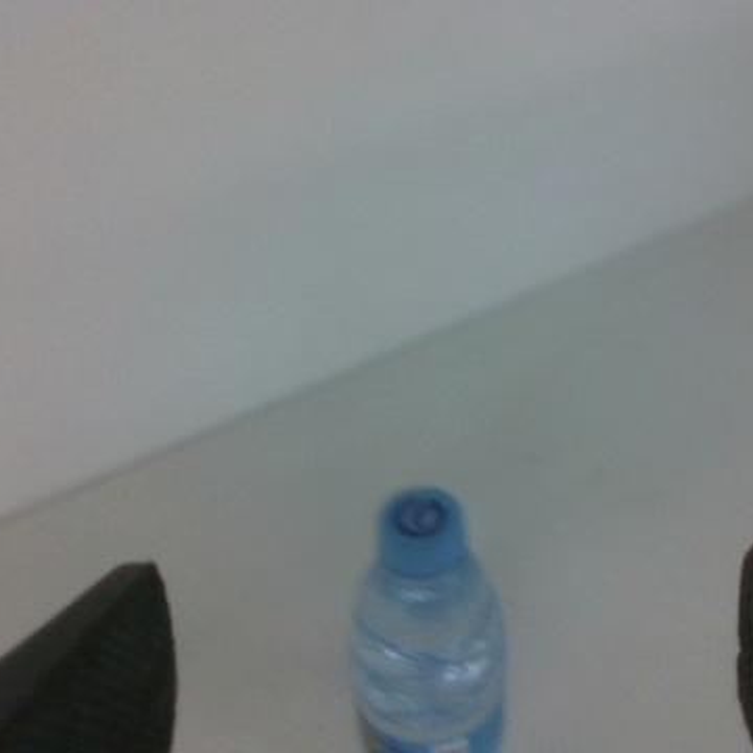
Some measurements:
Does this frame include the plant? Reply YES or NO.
NO.
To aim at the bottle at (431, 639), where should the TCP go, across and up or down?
Move the gripper 0.5 centimeters left and 13.6 centimeters down.
